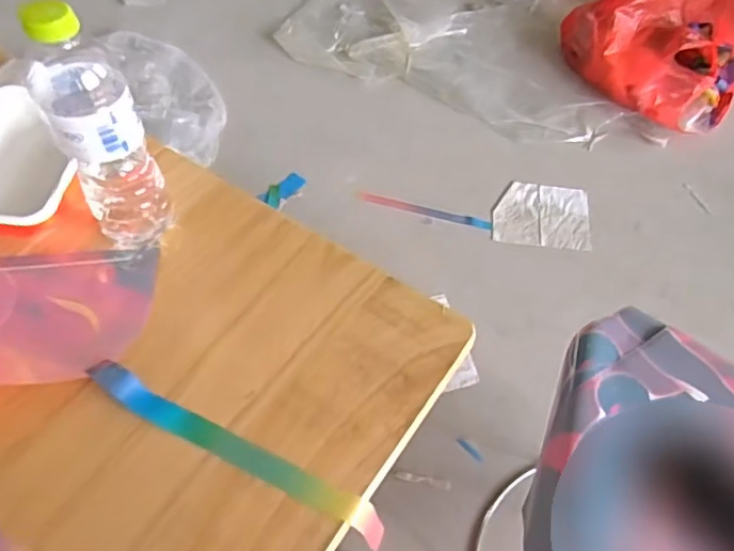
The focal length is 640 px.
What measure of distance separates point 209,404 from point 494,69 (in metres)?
1.20

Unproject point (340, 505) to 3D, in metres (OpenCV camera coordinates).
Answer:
(-0.018, 0.166, 0.473)

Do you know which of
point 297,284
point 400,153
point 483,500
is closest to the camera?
point 297,284

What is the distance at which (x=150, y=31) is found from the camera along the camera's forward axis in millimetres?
1527

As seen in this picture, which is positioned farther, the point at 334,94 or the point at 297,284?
the point at 334,94

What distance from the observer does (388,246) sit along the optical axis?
1.22m

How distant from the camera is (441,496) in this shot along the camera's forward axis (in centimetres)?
92.3

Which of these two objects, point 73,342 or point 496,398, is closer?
point 73,342

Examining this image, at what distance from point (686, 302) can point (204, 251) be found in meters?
0.91

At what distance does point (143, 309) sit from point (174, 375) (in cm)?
7.0

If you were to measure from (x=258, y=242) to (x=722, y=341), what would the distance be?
89.4cm

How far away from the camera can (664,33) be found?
55.57 inches

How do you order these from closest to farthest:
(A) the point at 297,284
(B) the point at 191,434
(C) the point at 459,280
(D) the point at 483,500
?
(B) the point at 191,434 < (A) the point at 297,284 < (D) the point at 483,500 < (C) the point at 459,280

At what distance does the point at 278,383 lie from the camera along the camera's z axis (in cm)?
52.4

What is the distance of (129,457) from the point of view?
1.616ft

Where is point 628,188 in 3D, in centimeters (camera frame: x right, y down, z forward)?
(54.6, -18.1, 127.3)

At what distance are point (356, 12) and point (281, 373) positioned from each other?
1272mm

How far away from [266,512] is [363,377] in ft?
0.40

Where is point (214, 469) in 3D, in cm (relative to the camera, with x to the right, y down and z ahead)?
(-11.0, 14.2, 49.2)

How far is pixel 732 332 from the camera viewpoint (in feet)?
3.57

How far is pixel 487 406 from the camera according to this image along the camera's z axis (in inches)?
40.41

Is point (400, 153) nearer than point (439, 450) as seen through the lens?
No

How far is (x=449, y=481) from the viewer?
0.97 m
